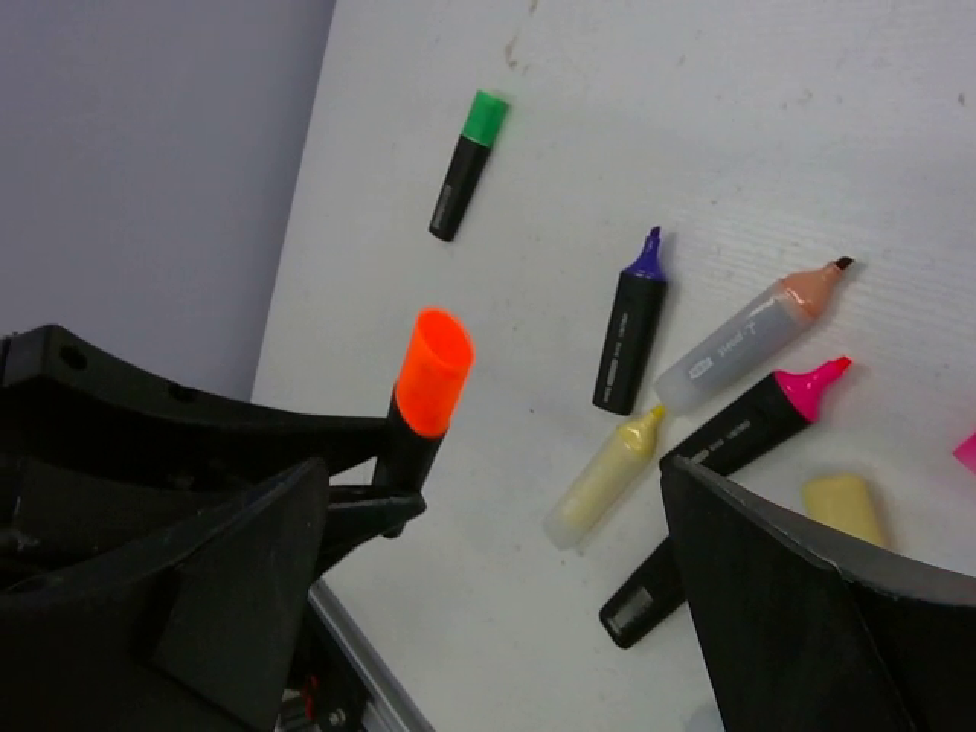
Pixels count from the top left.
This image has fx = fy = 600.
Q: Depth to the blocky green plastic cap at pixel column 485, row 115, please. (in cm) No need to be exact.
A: approx. 40 cm
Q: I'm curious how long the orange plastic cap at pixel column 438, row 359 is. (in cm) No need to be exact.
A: approx. 4 cm
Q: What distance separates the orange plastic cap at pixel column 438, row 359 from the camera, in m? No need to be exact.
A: approx. 0.17 m
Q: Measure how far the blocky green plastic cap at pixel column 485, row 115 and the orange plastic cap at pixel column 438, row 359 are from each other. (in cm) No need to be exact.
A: approx. 29 cm
